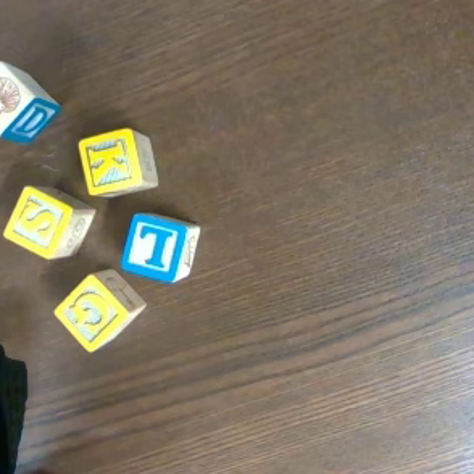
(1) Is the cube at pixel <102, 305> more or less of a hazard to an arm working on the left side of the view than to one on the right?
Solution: more
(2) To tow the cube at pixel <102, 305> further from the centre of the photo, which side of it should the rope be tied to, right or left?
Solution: left
